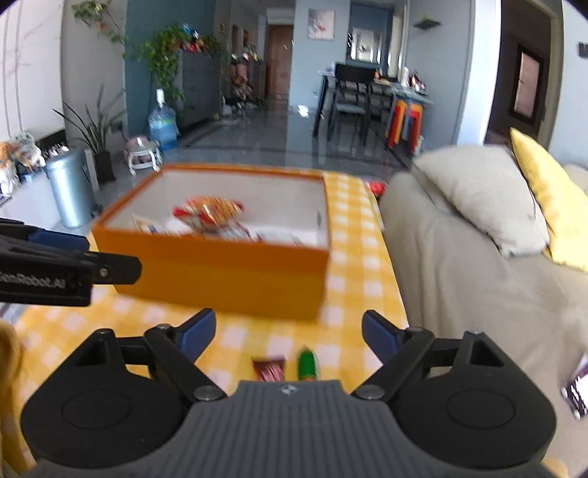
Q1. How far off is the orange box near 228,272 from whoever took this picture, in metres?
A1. 0.297 m

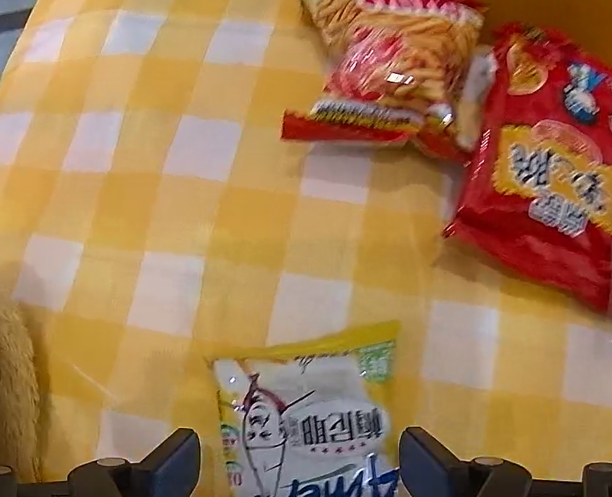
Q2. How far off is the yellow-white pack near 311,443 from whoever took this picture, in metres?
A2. 0.163 m

